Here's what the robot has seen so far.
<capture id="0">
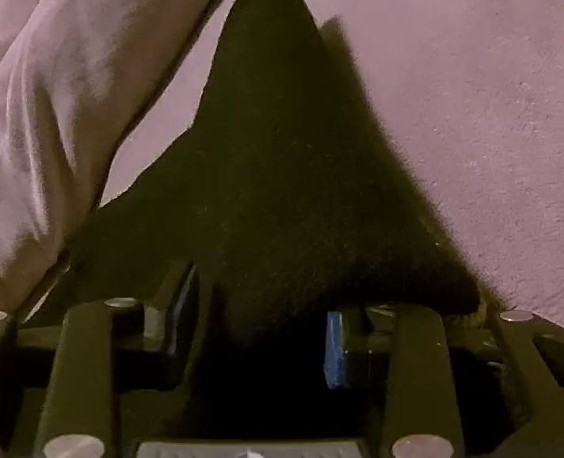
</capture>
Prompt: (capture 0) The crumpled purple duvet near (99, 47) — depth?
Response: 44.6 centimeters.

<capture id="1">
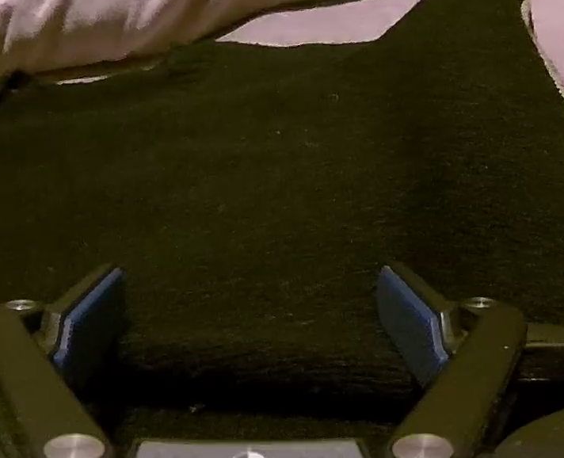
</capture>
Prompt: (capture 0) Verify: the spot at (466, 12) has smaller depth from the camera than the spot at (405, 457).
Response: No.

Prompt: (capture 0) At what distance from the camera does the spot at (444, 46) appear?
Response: 20.5 centimeters.

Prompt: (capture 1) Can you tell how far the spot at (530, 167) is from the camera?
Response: 15.1 centimeters.

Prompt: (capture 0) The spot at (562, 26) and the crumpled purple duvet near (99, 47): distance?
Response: 37.9 centimeters.

